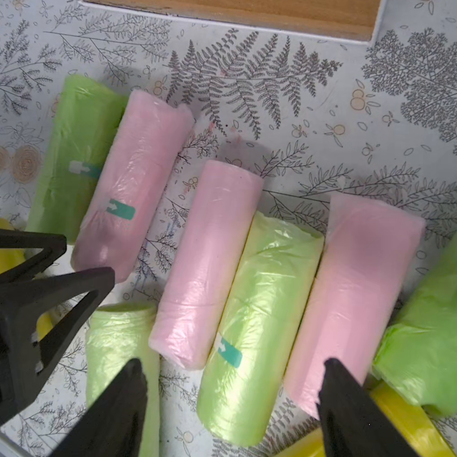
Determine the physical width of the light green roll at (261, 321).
For the light green roll at (261, 321), the width is 5.2 cm.
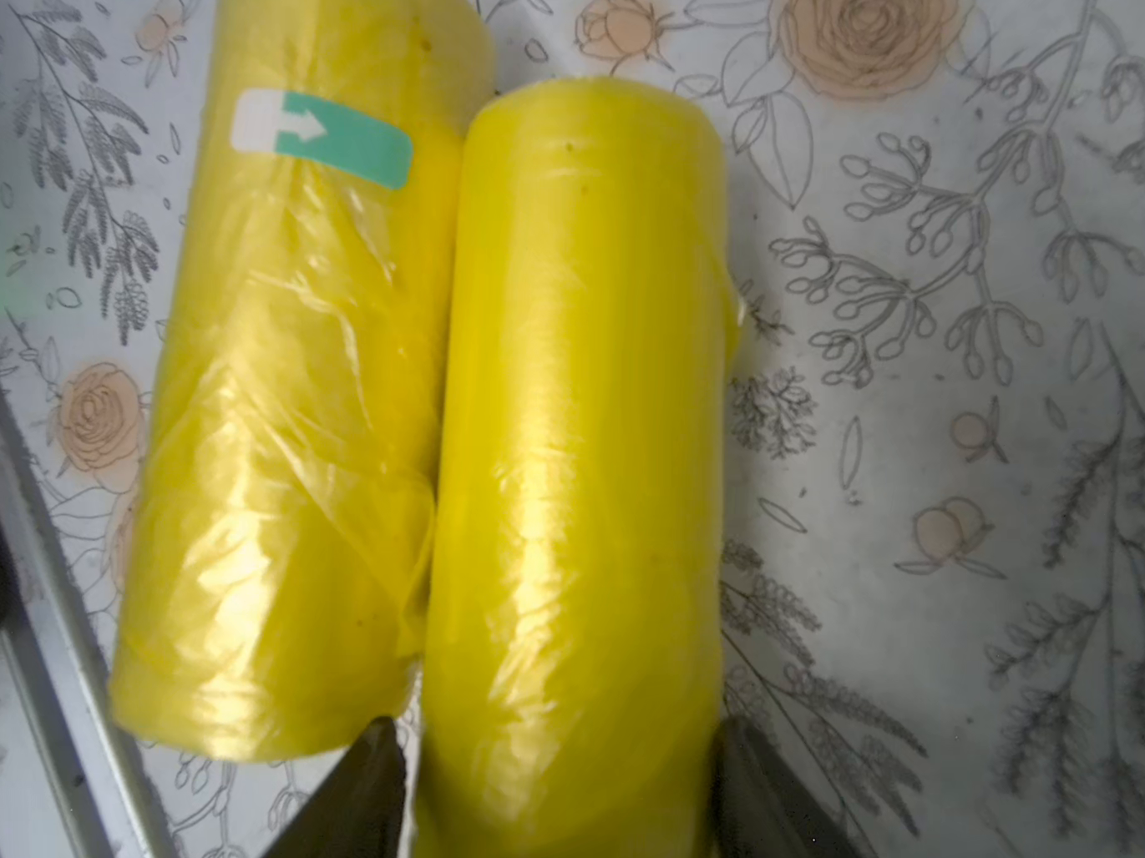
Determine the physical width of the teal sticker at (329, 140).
For the teal sticker at (329, 140), the width is 1.0 cm.
